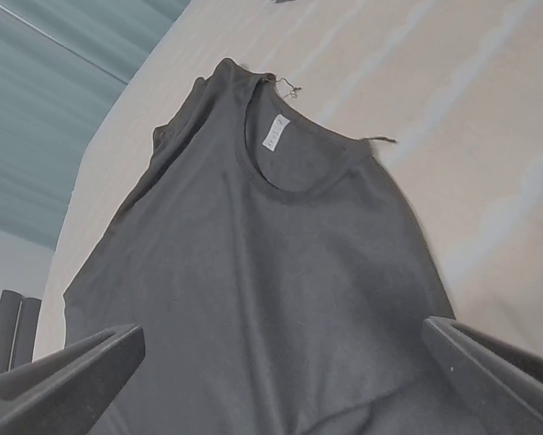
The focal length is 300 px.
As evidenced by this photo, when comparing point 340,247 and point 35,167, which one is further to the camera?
point 35,167

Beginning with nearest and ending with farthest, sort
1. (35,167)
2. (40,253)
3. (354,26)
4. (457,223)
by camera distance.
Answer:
(457,223)
(354,26)
(35,167)
(40,253)

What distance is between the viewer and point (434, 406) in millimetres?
110

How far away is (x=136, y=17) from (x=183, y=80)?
110.6 centimetres

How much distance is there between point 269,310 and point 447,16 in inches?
9.67

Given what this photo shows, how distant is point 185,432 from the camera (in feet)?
0.695

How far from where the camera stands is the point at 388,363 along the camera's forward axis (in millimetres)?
134

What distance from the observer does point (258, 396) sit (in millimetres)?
179

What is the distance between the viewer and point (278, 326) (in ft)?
0.620

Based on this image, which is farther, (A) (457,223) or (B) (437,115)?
(B) (437,115)

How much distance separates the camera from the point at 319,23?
280 mm

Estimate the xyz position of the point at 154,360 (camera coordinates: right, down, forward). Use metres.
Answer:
(-0.113, 0.142, 0.276)

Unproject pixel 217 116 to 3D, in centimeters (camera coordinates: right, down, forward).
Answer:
(-6.8, -12.4, 35.6)

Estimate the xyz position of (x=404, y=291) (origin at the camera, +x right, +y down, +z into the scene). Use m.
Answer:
(0.065, 0.038, 0.142)

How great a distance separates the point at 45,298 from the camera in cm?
81.3

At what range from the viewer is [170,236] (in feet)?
1.101

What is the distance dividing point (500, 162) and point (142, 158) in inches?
21.31

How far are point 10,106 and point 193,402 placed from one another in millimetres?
1970

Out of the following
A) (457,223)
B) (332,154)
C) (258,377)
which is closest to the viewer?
(457,223)

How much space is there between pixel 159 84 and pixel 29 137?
4.808 feet

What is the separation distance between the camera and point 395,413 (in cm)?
12.1

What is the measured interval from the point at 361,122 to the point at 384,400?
17.1cm

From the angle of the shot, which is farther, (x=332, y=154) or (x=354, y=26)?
(x=354, y=26)
